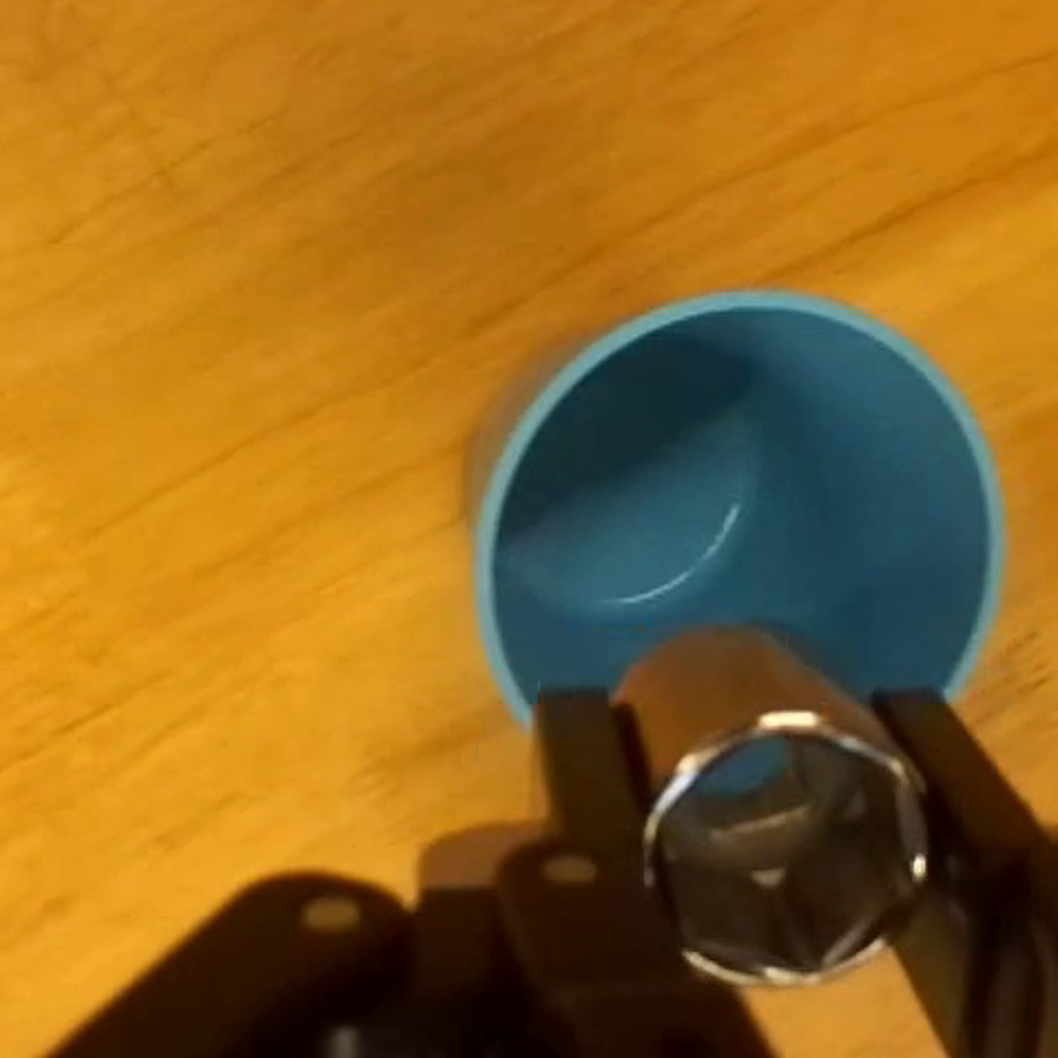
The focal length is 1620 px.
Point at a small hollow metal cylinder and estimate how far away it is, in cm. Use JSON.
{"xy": [786, 833], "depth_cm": 15.4}
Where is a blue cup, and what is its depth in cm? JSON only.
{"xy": [727, 468], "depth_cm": 30.6}
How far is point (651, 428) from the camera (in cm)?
30.3
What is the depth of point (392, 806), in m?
0.317
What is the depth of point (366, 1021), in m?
0.112
